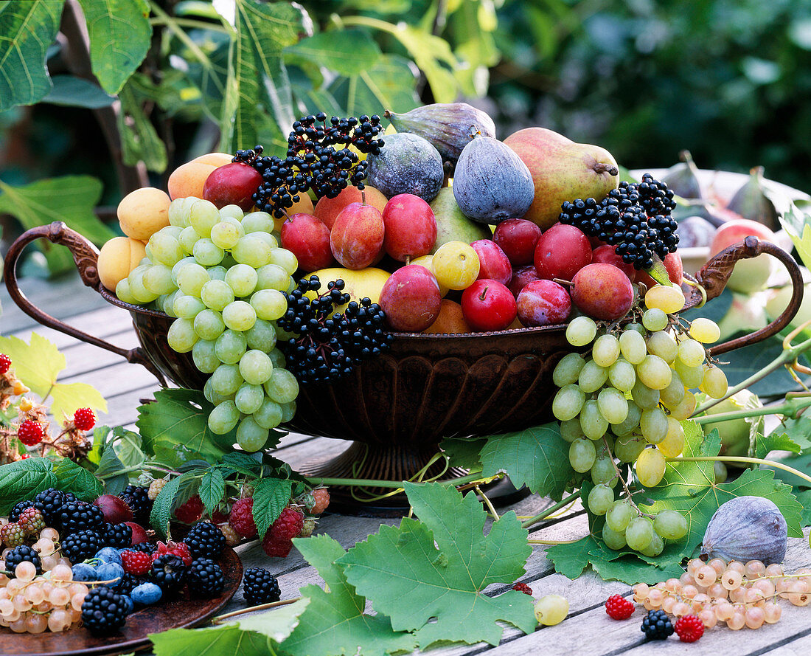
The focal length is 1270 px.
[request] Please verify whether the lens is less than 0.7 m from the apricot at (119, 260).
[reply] no
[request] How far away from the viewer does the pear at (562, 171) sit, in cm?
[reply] 89.1
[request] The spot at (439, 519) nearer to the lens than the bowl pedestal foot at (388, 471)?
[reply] yes
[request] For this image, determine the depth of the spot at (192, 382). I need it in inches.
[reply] 35.2
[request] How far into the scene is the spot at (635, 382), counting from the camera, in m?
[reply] 0.833
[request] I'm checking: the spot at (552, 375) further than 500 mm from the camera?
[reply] yes
